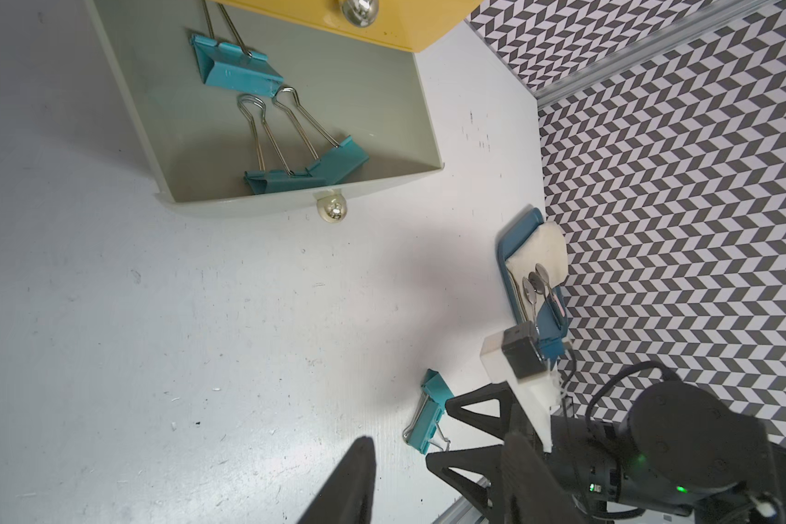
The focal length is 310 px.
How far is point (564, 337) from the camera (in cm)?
76.4
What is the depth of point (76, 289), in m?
0.180
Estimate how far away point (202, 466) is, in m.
0.217
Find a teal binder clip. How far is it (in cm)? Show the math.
Location: (237, 68)
Edges: (201, 78), (243, 42)
Size in the image = √((243 - 201)² + (78 - 42)²) = 55 px
True size ≈ 4.4 cm
Distance = focal length × true size / size in the image = 310 × 4.4 / 55 = 24.8 cm
